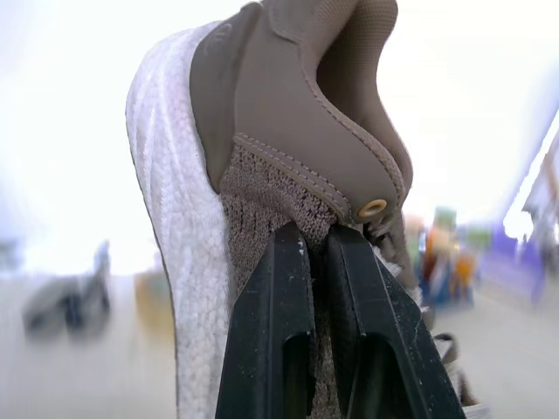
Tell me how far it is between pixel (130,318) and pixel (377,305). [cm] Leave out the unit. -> 43.4
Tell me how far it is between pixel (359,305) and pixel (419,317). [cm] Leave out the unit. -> 1.2
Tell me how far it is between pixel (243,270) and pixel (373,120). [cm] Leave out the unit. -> 6.8
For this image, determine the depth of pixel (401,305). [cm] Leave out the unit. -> 6.7
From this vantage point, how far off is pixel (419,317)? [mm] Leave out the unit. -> 65
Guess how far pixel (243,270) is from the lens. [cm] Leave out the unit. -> 10.0
